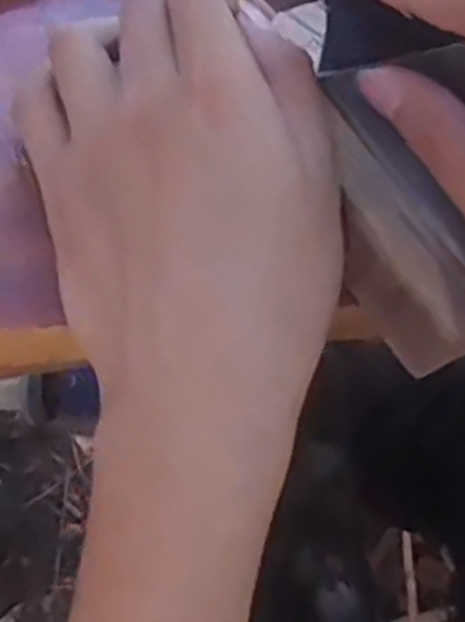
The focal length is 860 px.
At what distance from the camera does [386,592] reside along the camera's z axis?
1.149m

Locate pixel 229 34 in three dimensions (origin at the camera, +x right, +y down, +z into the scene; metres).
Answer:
(-0.001, -0.082, 0.250)

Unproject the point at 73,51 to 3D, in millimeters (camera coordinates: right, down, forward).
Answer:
(-51, -83, 265)

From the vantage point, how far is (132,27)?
0.266 m

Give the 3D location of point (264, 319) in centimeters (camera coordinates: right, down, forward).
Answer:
(0.9, 0.2, 23.9)

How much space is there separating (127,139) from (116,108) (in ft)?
0.042

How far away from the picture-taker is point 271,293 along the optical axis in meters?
0.239

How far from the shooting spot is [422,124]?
0.814 ft

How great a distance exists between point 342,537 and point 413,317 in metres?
0.245

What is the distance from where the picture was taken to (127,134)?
0.818 ft

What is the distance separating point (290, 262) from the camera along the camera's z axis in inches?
9.47

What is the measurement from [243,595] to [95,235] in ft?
0.346

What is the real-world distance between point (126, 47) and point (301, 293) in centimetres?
9.6

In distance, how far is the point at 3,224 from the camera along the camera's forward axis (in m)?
0.276

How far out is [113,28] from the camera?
0.900 feet

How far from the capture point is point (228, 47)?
24.7cm
